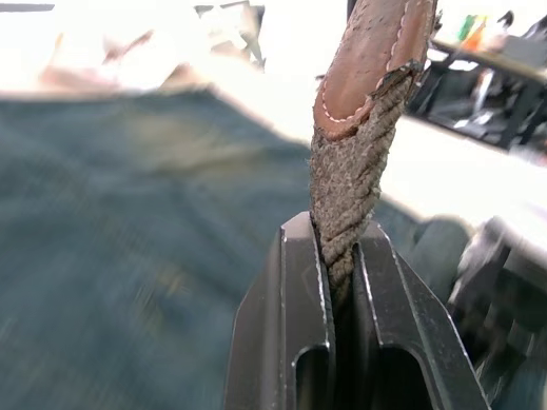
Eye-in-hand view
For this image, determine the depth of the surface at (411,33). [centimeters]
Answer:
The depth is 7.7 centimeters.
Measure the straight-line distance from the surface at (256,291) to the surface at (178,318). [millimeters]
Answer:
approx 189 millimeters
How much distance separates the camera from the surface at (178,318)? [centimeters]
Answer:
Roughly 24.2 centimeters from the viewpoint.
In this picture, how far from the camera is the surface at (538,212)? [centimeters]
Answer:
Roughly 16.0 centimeters.
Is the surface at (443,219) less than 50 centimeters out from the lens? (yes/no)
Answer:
Yes
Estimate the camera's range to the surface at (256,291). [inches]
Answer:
Roughly 2.7 inches.
